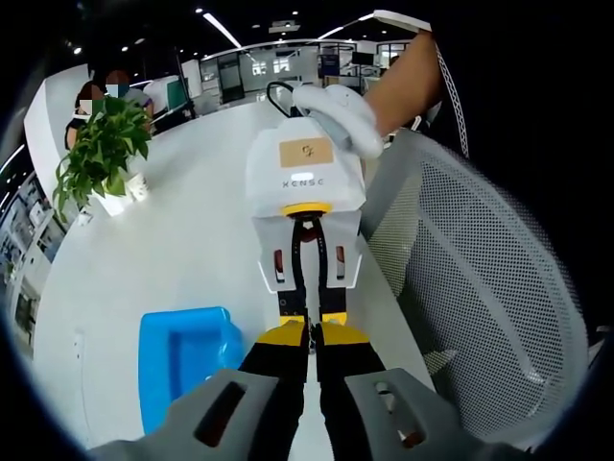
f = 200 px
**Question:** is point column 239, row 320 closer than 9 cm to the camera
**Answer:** no

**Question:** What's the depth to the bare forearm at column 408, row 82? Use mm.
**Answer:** 179 mm

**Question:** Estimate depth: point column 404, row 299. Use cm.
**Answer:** 25.6 cm

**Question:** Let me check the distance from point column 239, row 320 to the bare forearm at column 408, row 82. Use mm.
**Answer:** 360 mm

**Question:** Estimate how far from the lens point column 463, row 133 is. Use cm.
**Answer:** 16.2 cm

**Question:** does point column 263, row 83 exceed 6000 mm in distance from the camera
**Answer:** no

